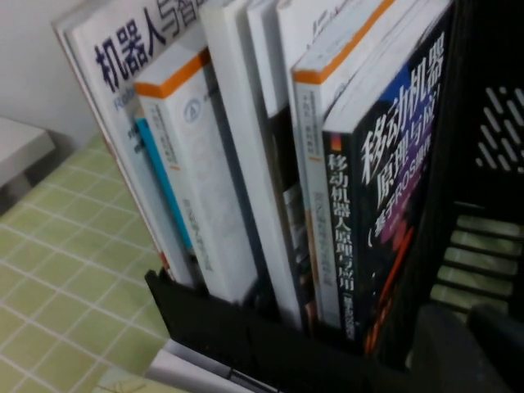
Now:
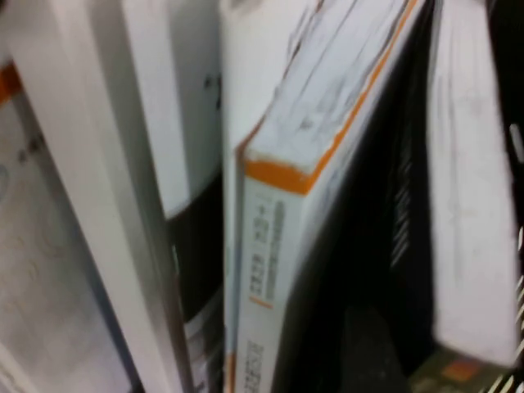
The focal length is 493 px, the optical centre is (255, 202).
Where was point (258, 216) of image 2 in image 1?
[304, 102]
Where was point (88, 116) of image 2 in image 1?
[231, 62]
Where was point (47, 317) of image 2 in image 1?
[214, 192]
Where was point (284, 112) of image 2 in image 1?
[311, 54]
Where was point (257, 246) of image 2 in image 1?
[306, 120]
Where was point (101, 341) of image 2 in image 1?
[241, 225]
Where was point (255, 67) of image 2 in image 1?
[294, 34]
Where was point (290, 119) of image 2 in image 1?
[313, 56]
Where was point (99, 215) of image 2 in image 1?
[237, 115]
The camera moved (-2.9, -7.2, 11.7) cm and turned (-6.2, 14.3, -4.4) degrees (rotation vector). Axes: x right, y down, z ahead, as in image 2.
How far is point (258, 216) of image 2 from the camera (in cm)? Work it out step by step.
Same point in image 1: (304, 102)
Lens distortion: small
Corrected for the turn = (304, 102) rotated by (6.2, -14.3, 4.4) degrees = (190, 44)
Shift in y = 44 - 216 = -172 px
Pixels from centre = 44 - 202 = -158 px
Depth = (focal length * move down - pixels from centre * move ahead) / shift = (493 * (-7.2) - (-158) * 11.7) / (-172) = (-3549.6 - (-1848.6)) / (-172) = -1701 / (-172) = 9.9 cm
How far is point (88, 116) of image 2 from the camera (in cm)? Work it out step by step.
Same point in image 1: (231, 62)
Lens distortion: small
Corrected for the turn = (231, 62) rotated by (6.2, -14.3, 4.4) degrees = (114, -12)
Shift in y = -12 - 116 = -128 px
Pixels from centre = -12 - 202 = -214 px
Depth = (focal length * move down - pixels from centre * move ahead) / shift = (493 * (-7.2) - (-214) * 11.7) / (-128) = (-3549.6 - (-2503.8)) / (-128) = -1045.8 / (-128) = 8.2 cm
